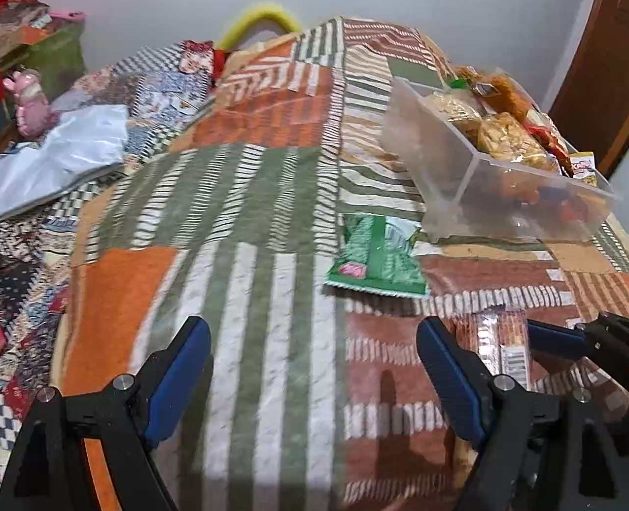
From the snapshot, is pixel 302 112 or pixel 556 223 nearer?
pixel 556 223

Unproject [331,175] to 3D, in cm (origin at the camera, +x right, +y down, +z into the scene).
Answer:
(1.4, -6.6, 24.2)

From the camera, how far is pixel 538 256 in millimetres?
213

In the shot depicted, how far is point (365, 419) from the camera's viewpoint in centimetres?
13.0

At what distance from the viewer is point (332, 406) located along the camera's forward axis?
133 millimetres

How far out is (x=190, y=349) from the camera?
0.097 m

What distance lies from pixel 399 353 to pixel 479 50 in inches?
80.03

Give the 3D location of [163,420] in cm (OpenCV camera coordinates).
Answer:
(-4.1, 4.6, 6.7)

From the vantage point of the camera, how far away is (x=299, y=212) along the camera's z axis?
0.210 m

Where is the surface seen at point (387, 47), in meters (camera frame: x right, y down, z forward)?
(0.148, -0.419, 0.496)

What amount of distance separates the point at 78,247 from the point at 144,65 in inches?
30.29

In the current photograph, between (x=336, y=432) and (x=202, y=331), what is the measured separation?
0.078 meters

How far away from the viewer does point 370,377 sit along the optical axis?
144 mm

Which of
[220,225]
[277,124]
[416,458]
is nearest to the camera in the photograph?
[416,458]

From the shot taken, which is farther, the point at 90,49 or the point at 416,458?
the point at 90,49

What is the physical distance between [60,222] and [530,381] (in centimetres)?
58.8

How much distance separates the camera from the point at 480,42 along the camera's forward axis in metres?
1.305

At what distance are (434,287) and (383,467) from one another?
116 mm

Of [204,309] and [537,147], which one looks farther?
[537,147]

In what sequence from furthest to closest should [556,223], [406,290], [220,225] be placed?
1. [556,223]
2. [220,225]
3. [406,290]

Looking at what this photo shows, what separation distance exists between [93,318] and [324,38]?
0.618 metres

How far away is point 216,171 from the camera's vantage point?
0.769ft

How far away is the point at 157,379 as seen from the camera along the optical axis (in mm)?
74
